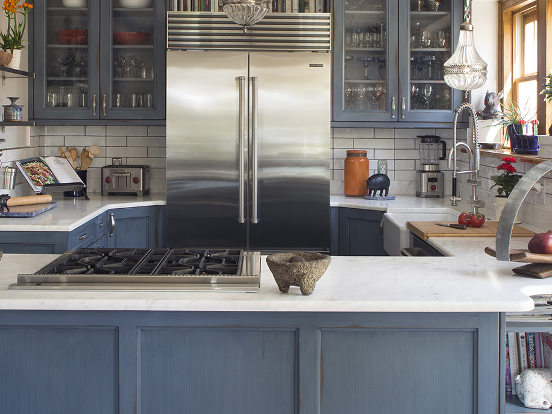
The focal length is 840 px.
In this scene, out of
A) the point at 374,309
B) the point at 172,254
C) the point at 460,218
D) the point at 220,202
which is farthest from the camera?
the point at 220,202

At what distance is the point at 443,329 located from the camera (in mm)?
2447

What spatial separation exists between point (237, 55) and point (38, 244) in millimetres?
1926

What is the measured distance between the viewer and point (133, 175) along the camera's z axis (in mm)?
5739

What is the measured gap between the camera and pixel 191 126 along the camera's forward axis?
5398 millimetres

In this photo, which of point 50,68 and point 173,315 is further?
point 50,68

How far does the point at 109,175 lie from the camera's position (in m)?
5.74

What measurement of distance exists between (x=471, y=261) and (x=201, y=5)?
314 centimetres

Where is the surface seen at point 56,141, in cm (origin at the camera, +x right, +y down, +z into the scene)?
(-160, -48, 603)

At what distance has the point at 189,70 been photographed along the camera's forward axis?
17.6 ft

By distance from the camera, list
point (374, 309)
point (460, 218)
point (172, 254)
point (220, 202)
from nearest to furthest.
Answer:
point (374, 309)
point (172, 254)
point (460, 218)
point (220, 202)

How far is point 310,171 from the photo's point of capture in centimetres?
548

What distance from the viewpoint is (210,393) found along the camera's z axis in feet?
7.85

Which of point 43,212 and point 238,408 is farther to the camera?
point 43,212

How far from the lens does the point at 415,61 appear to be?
5.71m

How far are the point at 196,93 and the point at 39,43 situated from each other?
1.09 meters

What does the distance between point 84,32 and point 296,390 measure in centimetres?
375

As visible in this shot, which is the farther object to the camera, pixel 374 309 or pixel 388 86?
pixel 388 86

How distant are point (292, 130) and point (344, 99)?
1.54ft

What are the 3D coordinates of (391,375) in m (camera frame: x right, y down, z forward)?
(0.33, 0.49, 2.44)

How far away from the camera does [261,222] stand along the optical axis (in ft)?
18.0

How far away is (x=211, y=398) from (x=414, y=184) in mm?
4055

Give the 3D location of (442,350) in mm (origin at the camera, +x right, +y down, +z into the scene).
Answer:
(474, 413, 2453)
